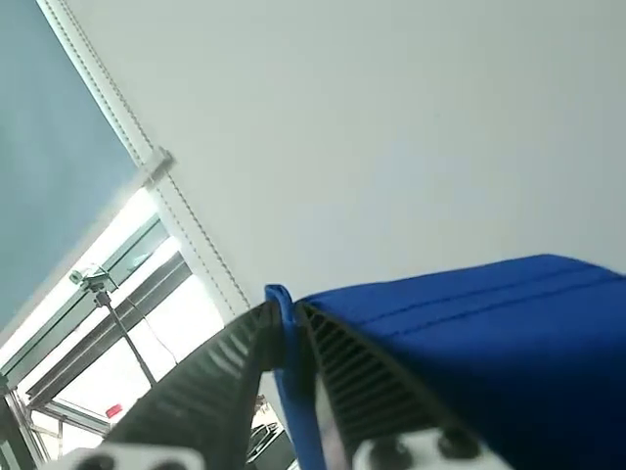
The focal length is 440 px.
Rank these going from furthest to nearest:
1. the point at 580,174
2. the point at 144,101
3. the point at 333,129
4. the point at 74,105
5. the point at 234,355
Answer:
the point at 74,105, the point at 144,101, the point at 333,129, the point at 580,174, the point at 234,355

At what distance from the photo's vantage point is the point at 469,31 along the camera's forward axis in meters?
0.418

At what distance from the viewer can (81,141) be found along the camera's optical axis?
0.850 meters

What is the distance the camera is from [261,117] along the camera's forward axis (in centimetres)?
55.1

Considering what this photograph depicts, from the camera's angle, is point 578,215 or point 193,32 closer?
point 578,215

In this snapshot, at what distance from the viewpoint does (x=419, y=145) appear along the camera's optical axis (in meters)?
0.450

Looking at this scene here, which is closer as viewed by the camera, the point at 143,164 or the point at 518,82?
the point at 518,82

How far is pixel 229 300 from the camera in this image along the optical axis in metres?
0.598

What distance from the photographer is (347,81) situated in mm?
488

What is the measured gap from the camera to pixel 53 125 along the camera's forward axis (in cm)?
88.9

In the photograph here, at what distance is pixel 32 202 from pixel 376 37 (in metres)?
0.834

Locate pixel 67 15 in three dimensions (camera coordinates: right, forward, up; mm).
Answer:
(-406, 732, 366)

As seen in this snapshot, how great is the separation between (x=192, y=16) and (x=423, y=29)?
1.072 feet

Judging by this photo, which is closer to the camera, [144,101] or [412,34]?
[412,34]

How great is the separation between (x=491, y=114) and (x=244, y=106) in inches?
11.82

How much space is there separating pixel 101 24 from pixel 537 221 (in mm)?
688

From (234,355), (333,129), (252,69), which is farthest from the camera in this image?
(252,69)

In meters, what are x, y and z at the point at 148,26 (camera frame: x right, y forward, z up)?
(-0.237, 0.642, 0.302)

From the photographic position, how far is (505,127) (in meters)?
0.406

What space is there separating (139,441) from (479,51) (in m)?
0.438

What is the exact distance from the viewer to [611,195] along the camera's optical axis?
0.366 metres

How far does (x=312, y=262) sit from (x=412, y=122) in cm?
19.4

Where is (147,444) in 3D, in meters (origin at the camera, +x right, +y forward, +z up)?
(-0.029, 0.078, -0.037)
